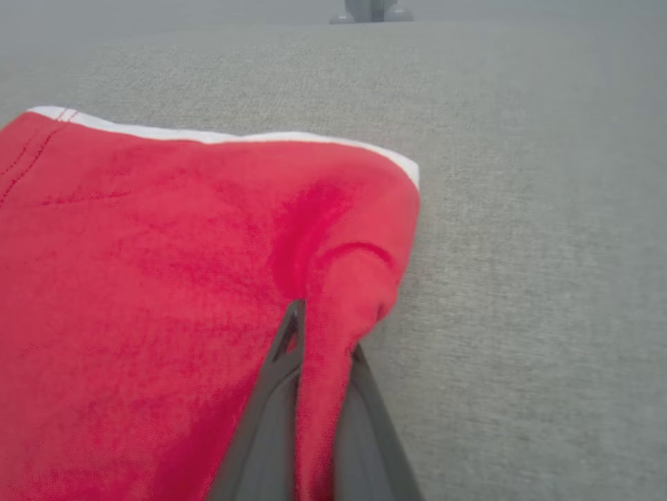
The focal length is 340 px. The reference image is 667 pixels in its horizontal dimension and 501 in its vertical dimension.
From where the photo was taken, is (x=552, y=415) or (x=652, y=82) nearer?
(x=552, y=415)

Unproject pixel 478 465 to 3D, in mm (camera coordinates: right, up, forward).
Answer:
(40, -59, 92)

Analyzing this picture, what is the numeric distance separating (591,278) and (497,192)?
46mm

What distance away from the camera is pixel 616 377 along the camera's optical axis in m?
0.102

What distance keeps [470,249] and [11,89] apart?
342 millimetres

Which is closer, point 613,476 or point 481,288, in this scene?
point 613,476

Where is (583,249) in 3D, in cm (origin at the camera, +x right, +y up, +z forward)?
(8.9, 0.0, 12.7)

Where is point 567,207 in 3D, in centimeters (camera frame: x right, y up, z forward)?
(9.0, 1.6, 13.8)

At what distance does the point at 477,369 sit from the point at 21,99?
0.330 m

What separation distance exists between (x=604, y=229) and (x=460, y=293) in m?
0.062

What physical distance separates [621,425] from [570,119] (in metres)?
0.134

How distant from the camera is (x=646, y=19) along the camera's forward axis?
222 mm

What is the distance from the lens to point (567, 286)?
12.0cm

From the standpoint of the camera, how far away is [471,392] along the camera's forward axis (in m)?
0.102

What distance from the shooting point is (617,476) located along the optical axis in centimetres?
8.9

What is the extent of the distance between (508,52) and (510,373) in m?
0.186

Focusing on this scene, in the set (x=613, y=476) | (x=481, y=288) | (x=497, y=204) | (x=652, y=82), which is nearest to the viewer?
(x=613, y=476)

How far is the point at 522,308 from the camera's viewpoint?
0.381 feet

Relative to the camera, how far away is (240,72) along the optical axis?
8.66 inches

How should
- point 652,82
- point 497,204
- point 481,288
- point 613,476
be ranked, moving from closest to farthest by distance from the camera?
1. point 613,476
2. point 481,288
3. point 497,204
4. point 652,82

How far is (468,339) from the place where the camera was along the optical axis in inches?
4.37

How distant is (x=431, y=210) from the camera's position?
0.141 meters

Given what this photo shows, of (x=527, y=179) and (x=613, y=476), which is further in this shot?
(x=527, y=179)
